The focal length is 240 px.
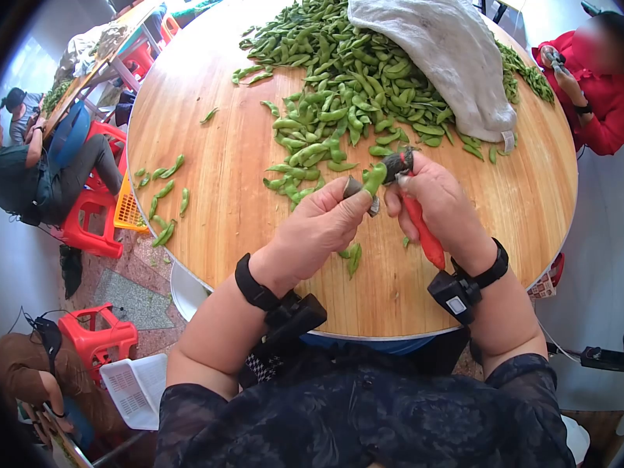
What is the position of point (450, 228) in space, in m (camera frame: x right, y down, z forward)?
(0.122, -0.005, 0.185)

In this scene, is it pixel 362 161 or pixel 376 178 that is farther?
pixel 362 161

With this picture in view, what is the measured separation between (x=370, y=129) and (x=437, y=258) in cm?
20.9

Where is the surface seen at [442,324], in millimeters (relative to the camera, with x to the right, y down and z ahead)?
(173, 122, 270)

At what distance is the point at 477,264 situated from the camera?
0.641 ft

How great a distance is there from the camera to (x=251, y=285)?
0.24 metres

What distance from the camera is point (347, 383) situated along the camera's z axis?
237mm

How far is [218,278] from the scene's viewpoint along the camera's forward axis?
30.5cm

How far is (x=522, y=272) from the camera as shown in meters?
0.27

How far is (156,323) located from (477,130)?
154.9cm

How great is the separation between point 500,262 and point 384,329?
16.5 centimetres

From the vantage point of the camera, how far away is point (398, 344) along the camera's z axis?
0.40 metres

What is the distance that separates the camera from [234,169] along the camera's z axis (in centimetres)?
33.1

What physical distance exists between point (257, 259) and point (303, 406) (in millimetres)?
161

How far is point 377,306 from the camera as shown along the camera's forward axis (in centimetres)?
28.4

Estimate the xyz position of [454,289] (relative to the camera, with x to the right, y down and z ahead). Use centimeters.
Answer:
(14.3, 5.6, 20.6)

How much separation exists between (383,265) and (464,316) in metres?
0.12

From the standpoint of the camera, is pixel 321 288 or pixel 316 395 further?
pixel 321 288

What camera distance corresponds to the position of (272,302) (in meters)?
0.24

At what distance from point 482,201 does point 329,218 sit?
26.1 centimetres

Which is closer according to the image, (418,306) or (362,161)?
(418,306)
